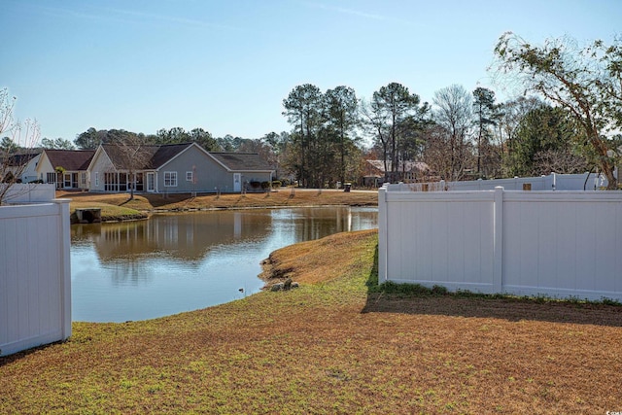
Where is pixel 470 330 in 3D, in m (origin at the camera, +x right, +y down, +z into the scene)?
(1.77, 1.36, 6.14)

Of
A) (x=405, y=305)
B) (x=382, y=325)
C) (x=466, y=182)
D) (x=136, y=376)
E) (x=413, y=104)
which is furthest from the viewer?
(x=413, y=104)

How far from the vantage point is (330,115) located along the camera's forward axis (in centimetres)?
6506

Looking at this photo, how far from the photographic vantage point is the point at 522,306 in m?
7.42

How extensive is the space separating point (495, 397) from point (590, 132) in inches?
318

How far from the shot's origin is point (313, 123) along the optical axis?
219ft

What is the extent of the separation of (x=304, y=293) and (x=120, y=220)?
27236mm

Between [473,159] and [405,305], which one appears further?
[473,159]

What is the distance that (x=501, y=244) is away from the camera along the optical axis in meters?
8.10

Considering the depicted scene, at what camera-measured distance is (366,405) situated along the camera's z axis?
13.8 feet

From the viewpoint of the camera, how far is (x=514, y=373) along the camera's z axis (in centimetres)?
478

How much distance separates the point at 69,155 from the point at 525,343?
188 ft

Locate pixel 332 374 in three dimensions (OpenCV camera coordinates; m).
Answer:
(0.19, 1.46, 4.85)

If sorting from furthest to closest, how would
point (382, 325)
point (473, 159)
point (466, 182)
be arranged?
point (473, 159) → point (466, 182) → point (382, 325)

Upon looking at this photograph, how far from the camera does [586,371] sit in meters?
4.79

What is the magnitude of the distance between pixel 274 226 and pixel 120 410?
2434 cm

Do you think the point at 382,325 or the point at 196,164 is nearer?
the point at 382,325

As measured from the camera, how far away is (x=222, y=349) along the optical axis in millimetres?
5699

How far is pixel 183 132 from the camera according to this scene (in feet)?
244

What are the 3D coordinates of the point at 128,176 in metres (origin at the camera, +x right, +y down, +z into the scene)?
(-16.20, -2.77, 49.47)

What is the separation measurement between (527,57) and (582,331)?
671 centimetres

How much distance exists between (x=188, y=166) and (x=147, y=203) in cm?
806

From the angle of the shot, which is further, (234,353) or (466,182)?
(466,182)
